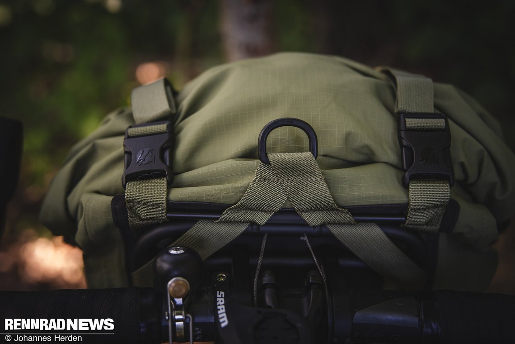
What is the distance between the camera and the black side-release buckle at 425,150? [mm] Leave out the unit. 348
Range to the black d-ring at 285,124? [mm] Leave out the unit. 325
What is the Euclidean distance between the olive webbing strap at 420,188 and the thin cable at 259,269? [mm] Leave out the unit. 110
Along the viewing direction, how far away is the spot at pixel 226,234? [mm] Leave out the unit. 347
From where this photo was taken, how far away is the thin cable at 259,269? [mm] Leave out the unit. 336
